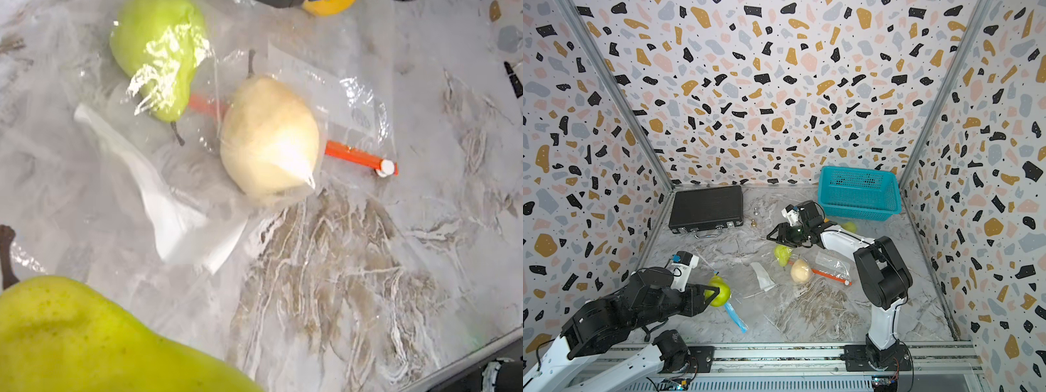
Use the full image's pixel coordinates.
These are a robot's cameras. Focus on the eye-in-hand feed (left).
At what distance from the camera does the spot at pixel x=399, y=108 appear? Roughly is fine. 59 cm
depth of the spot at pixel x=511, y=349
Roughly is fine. 58 cm
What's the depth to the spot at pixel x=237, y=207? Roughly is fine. 41 cm
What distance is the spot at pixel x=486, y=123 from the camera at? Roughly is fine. 70 cm
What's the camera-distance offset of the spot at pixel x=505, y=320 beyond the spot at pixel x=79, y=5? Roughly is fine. 23 cm
